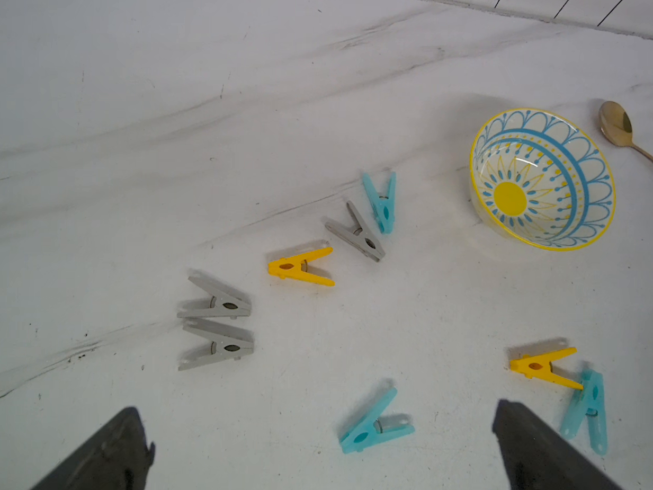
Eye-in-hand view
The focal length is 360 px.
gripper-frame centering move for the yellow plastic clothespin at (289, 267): left by 2 cm / down by 8 cm
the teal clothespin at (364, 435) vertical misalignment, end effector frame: down by 16 cm
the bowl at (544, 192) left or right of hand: right
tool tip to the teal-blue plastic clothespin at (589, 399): 30 cm
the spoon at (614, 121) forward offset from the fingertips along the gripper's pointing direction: 31 cm
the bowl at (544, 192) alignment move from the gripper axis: right by 22 cm / down by 4 cm
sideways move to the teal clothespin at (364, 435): right by 4 cm
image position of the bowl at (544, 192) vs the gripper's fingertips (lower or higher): higher
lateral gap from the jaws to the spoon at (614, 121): right by 32 cm
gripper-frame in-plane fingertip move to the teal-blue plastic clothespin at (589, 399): right by 22 cm / down by 16 cm
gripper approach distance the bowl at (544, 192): 24 cm
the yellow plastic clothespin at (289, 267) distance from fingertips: 20 cm
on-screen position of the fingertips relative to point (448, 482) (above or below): above
